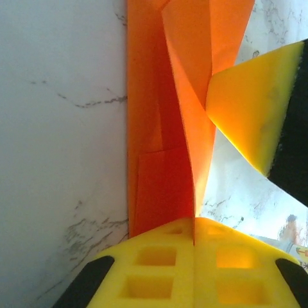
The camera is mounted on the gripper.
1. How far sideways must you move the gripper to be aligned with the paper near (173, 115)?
0.8cm left
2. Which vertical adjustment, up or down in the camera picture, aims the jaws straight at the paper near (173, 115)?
up
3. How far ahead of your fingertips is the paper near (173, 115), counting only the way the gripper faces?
1.5cm
